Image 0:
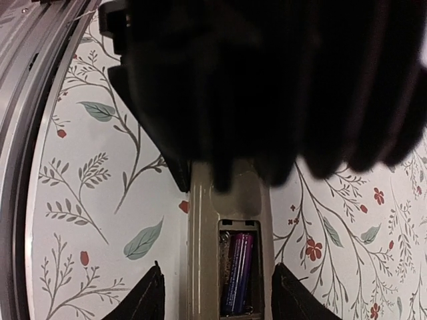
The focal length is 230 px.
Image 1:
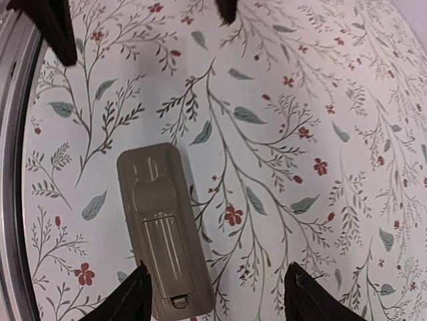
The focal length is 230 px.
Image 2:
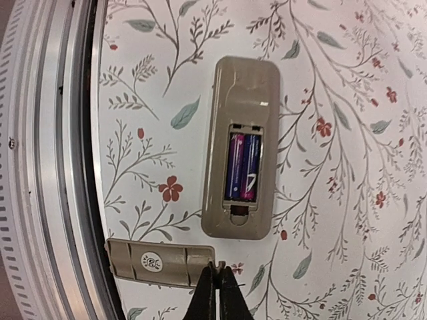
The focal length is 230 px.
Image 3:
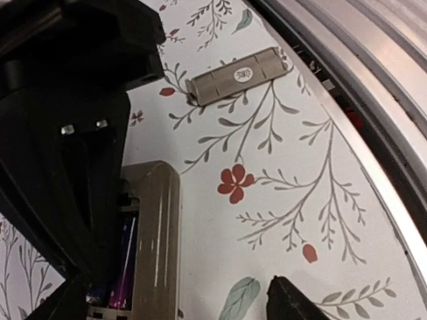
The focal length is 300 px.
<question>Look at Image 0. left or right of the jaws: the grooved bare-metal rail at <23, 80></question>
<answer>Left, no doubt.</answer>
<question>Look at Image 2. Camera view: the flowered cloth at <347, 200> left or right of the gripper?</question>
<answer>The answer is right.</answer>
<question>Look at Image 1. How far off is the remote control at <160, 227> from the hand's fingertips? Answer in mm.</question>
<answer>About 64 millimetres from the remote control at <160, 227>.</answer>
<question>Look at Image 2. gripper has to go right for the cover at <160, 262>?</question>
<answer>nope</answer>
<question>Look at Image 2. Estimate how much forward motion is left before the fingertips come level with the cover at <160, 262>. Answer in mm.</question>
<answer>Around 7 millimetres forward.</answer>
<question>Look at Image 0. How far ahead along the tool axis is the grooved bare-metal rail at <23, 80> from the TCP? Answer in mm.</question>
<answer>Around 103 millimetres forward.</answer>
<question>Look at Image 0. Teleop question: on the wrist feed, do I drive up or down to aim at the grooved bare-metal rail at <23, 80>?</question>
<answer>Up.</answer>
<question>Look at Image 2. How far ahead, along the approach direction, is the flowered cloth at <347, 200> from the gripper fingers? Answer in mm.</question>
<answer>73 millimetres or so.</answer>
